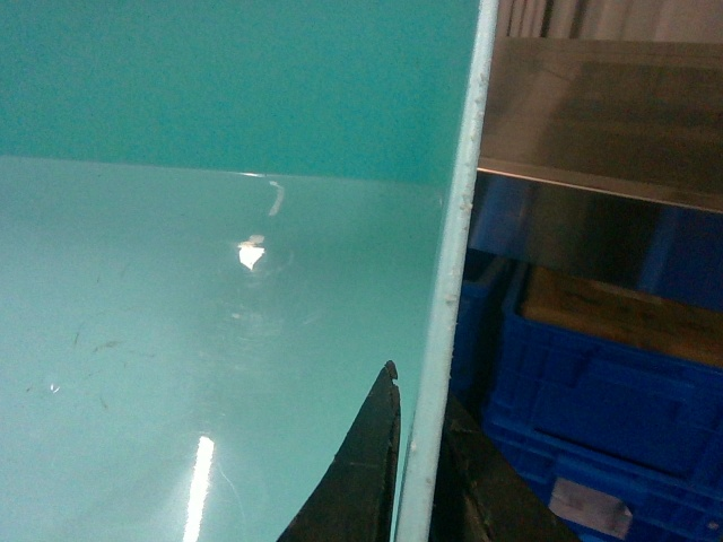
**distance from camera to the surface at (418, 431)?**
7.1 cm

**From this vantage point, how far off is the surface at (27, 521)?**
15.6 cm

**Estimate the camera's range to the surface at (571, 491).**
63.9 cm

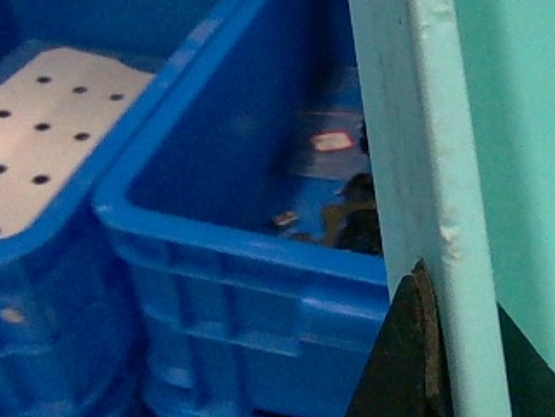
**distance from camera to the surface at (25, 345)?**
38.8 cm

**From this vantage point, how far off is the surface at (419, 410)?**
7.2 cm

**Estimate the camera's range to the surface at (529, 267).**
15.3 cm

